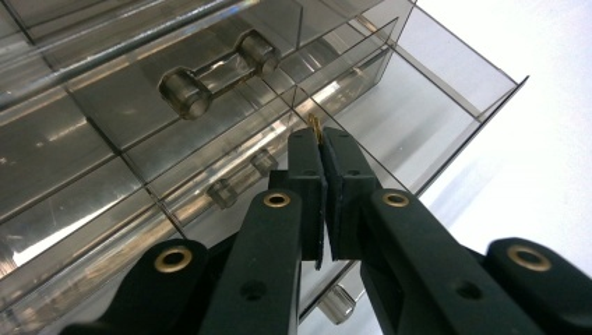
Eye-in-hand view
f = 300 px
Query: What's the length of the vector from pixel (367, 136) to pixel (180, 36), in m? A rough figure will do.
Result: 0.14 metres
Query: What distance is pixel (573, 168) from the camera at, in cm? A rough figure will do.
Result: 20 centimetres
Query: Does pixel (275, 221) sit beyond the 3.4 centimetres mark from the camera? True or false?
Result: true
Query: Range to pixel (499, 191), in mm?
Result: 183 millimetres
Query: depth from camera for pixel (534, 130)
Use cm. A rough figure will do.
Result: 21 centimetres
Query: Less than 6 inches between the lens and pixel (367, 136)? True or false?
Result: false
